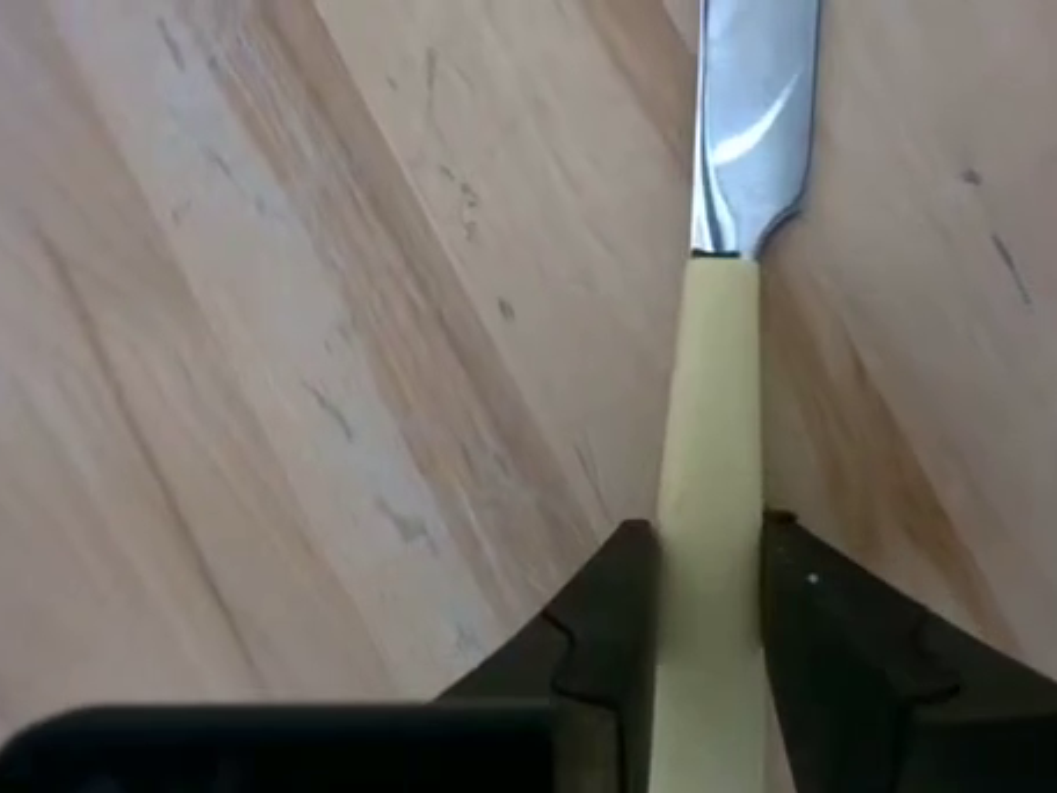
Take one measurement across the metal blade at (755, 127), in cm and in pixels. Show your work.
True size ≈ 1.3 cm
Endpoints: (699, 124), (810, 130)
Size in the image = √((810 − 699)² + (130 − 124)²) = 111 px
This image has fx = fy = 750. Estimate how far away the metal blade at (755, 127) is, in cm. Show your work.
Distance from the camera = focal length × true size ÷ size in the image = 750 × 1.3 ÷ 111 = 8.8 cm
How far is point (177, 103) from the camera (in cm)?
10.6
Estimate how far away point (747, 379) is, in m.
0.089
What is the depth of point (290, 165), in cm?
10.3
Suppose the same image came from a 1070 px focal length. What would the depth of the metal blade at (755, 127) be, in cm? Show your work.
Distance from the camera = focal length × true size ÷ size in the image = 1070 × 1.3 ÷ 111 = 12.5 cm
